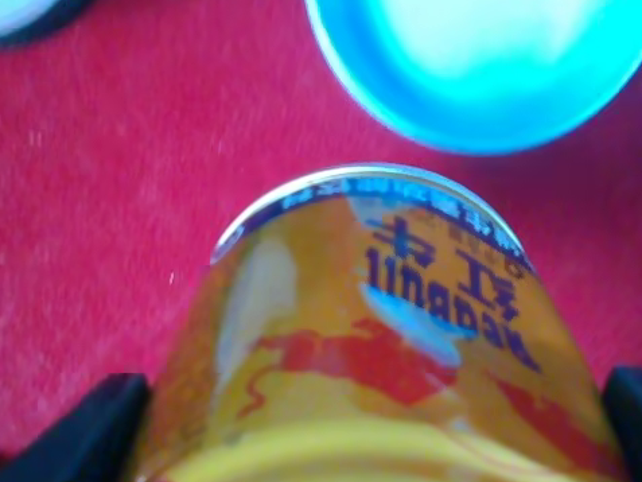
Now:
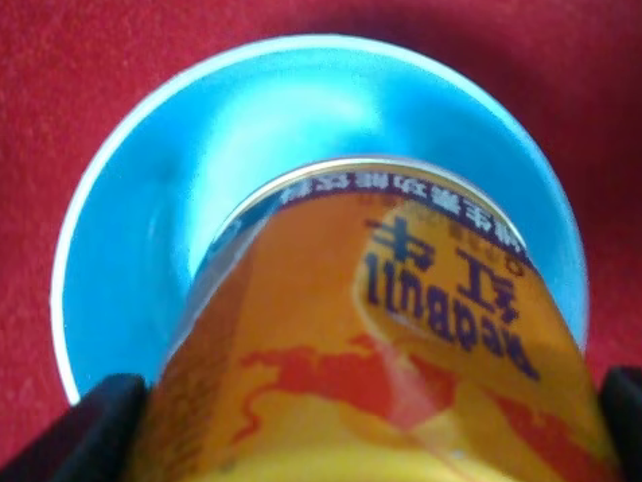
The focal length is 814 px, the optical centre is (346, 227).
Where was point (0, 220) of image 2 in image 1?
out of view
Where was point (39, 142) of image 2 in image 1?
out of view
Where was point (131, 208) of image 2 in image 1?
out of view
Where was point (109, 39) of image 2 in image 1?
out of view
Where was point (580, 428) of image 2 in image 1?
on the gripper
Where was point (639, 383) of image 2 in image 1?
on the gripper
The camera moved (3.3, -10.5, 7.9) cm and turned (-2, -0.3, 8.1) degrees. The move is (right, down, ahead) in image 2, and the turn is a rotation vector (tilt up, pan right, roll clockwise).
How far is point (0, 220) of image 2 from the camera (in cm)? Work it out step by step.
Same point in image 1: out of view, so can't triangulate
Estimated depth ≈ 21.5 cm
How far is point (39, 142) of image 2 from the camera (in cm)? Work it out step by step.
Same point in image 1: out of view, so can't triangulate
Estimated depth ≈ 21.3 cm
